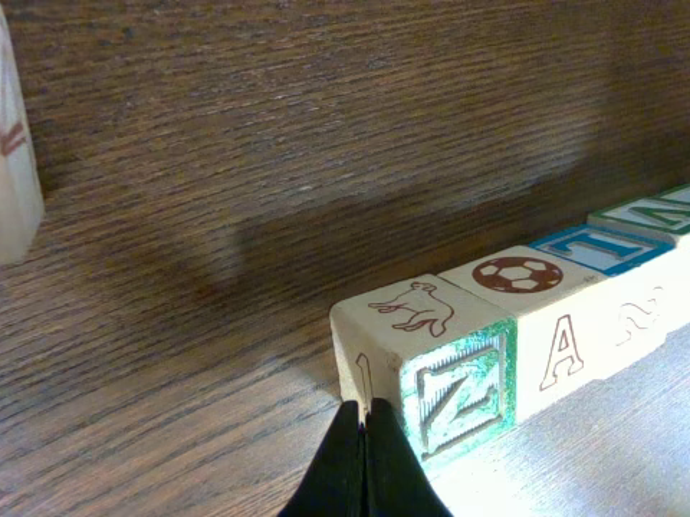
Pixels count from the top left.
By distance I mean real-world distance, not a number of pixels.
How far apart, point to point, are the point at (66, 187) and the point at (443, 219)? Roughly is fine.

8 cm

Less than 4 cm between the lens and the point at (58, 92)? Write 1 for yes and 0 for no.

0

distance the point at (434, 292) and the point at (347, 141)
Roughly is fine.

4 cm

Report the depth value at the point at (347, 141). Roughly is fine.

10 cm

Nearer to camera: the point at (66, 187), or the point at (318, 193)?

the point at (66, 187)

What distance is the point at (443, 219) from the camera at? Roughly is fine.

12 cm

So how far away from us is the point at (434, 292) in this picture? Roughly is fine.

11 cm

